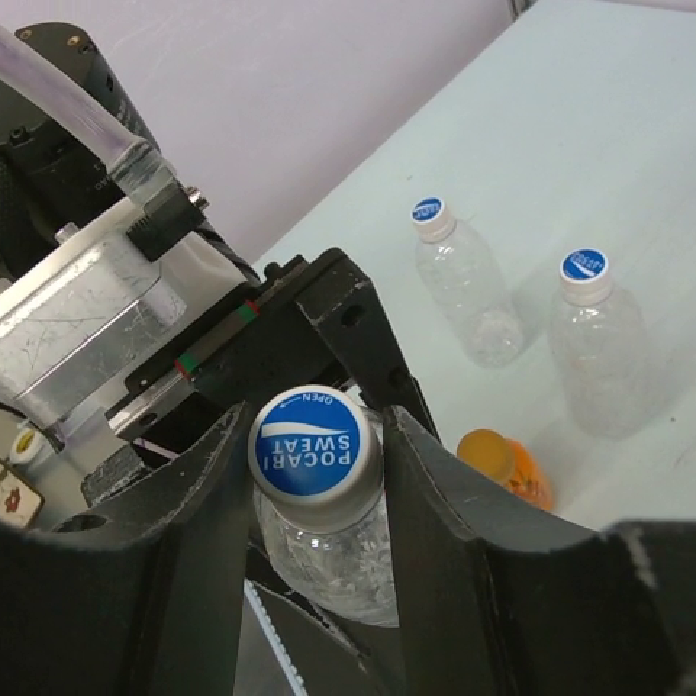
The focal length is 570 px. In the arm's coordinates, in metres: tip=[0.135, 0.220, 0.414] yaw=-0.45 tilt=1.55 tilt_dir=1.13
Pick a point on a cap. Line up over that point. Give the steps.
Cap: at (315, 448)
Where the gripper would land: (573, 653)
Offset right in the picture ≈ 0.008 m (as if seen from straight overhead; perspective puts the point's pixel left of the landing spot)
Offset up in the picture ≈ -0.018 m (as if seen from straight overhead; perspective puts the point's pixel above the landing spot)
Picture right, in the arm's axes = (cos(yaw), sin(yaw)) = (cos(-0.45), sin(-0.45)) = (0.900, -0.435)
Picture up, in the arm's axes = (-sin(yaw), cos(yaw)) = (0.435, 0.900)
Move = offset right * picture right + offset up * picture up = 0.008 * (0.900, -0.435) + (-0.018) * (0.435, 0.900) = (-0.001, -0.020) m
New position = tip + move = (0.135, 0.220) + (-0.001, -0.020) = (0.134, 0.200) m
Distance to move = sqrt((-0.001)^2 + (-0.020)^2) = 0.02002 m
Lined up to begin with (within 0.02 m)? 0.02002 >= 0.02, so no
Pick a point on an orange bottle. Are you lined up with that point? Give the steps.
Orange bottle: at (499, 457)
Where the gripper would land: (573, 653)
Offset right in the picture ≈ -0.004 m
Offset up in the picture ≈ 0.115 m
Picture right, in the arm's axes = (cos(yaw), sin(yaw)) = (cos(-0.45), sin(-0.45)) = (0.900, -0.435)
Picture up, in the arm's axes = (-sin(yaw), cos(yaw)) = (0.435, 0.900)
Move = offset right * picture right + offset up * picture up = -0.004 * (0.900, -0.435) + 0.115 * (0.435, 0.900) = (0.046, 0.105) m
New position = tip + move = (0.135, 0.220) + (0.046, 0.105) = (0.181, 0.325) m
Distance to move = sqrt(0.046^2 + 0.105^2) = 0.115 m
Lined up (within 0.02 m)? 0.115 >= 0.02, so no
